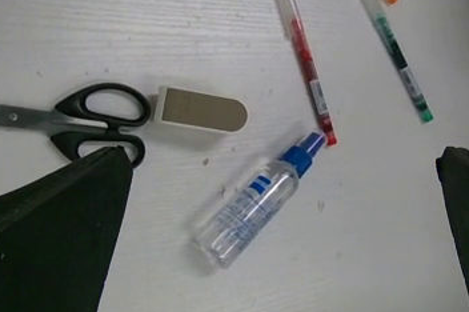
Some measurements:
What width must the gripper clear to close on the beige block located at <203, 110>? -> 0.026m.
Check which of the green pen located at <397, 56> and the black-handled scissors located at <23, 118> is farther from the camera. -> The green pen.
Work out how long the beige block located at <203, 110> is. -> 0.065m.
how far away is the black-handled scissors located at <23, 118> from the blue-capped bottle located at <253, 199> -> 0.166m.
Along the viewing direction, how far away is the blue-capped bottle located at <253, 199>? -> 0.389m.
